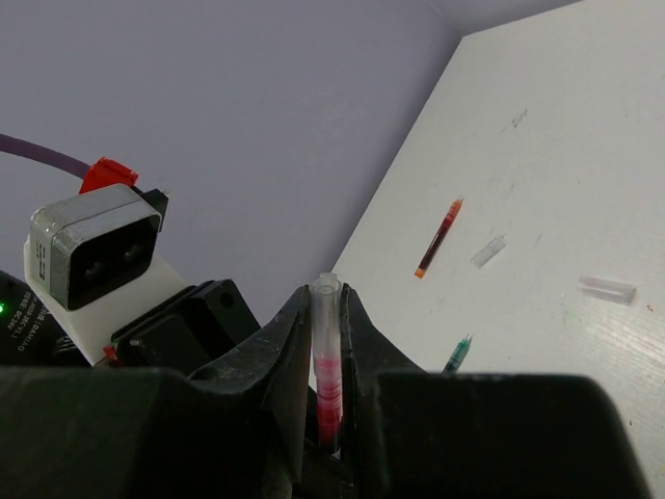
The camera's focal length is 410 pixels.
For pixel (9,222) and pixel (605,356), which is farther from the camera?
pixel (9,222)
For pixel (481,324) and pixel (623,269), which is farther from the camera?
pixel (481,324)
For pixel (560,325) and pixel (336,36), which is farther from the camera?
pixel (336,36)
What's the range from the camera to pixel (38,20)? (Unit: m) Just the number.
0.524
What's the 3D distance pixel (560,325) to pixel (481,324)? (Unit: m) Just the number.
0.086
